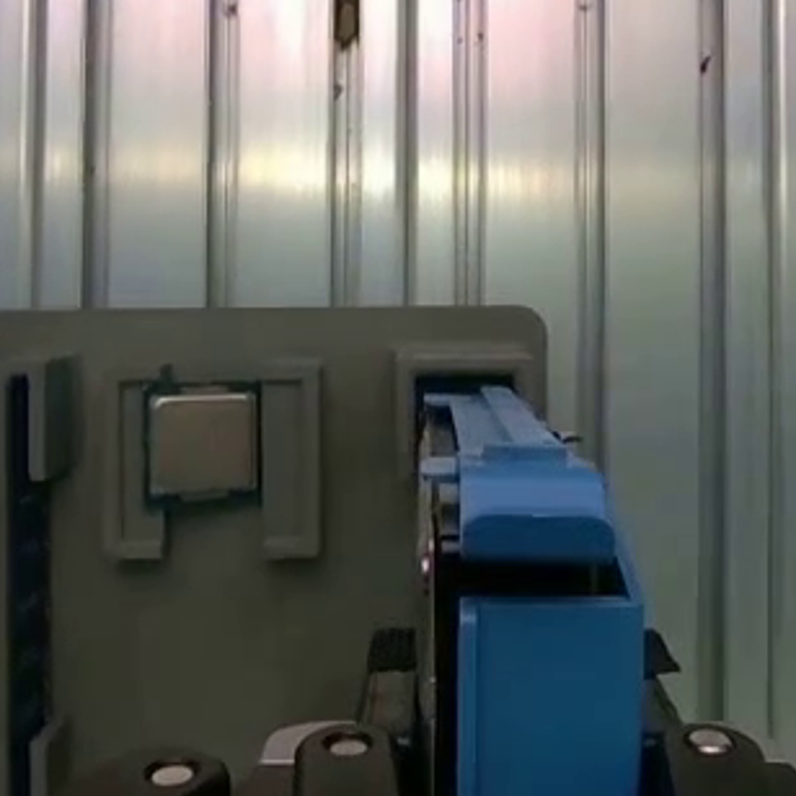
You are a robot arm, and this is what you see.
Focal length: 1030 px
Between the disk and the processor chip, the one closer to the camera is the disk.
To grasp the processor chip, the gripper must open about 0.03 meters.
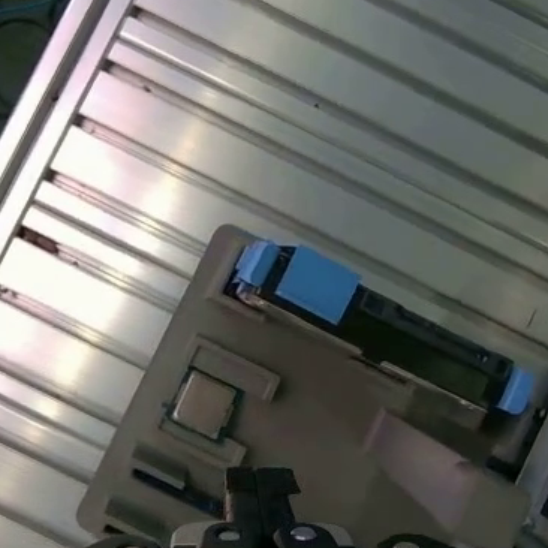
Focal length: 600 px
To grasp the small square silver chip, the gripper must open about 0.03 meters.
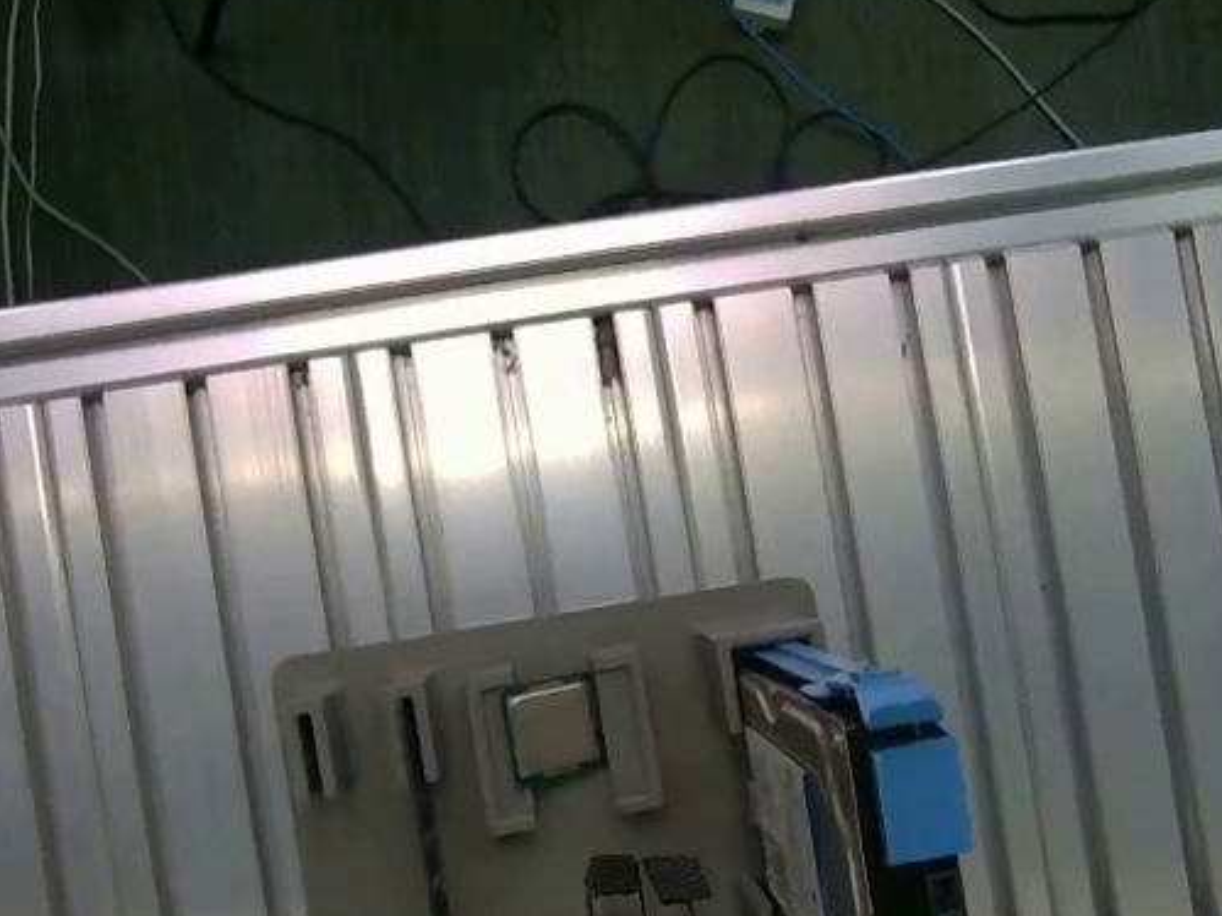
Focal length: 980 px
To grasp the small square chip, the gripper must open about 0.03 meters.
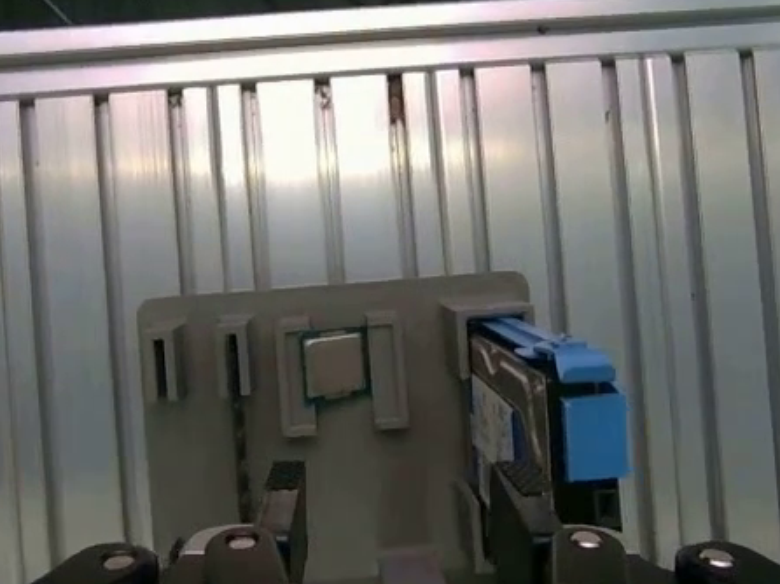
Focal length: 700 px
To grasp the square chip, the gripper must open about 0.03 meters.
